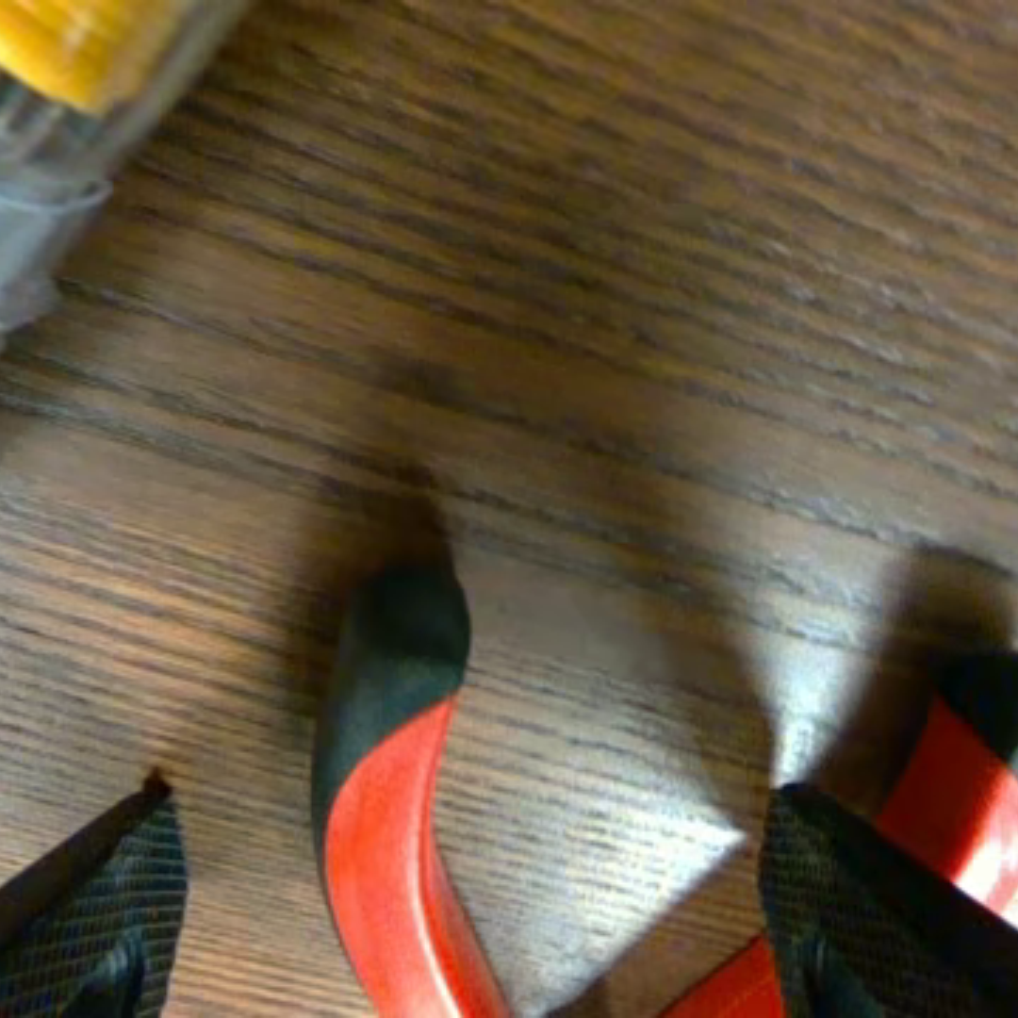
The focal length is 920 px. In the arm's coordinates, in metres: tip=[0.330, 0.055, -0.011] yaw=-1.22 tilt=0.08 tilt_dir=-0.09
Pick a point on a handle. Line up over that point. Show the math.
Handle: pixel (402, 648)
Going straight down, the gripper lands at: (467, 823)
Error right in the image ≈ -0.006 m
Error up in the image ≈ 0.028 m
Image right, in the arm's axes = (cos(yaw), sin(yaw)) = (cos(-1.22), sin(-1.22)) = (0.344, -0.939)
Image up, in the arm's axes = (-sin(yaw), cos(yaw)) = (0.939, 0.344)
Move = error right × image right + error up × image up = -0.006 × (0.344, -0.939) + 0.028 × (0.939, 0.344) = (0.024, 0.015) m
Goal = tip + move = (0.330, 0.055) + (0.024, 0.015) = (0.354, 0.070) m
Distance to move = √(0.024² + 0.015²) = 0.028 m
Lined up already (within 0.02 m)? 0.028 ≥ 0.02, so no
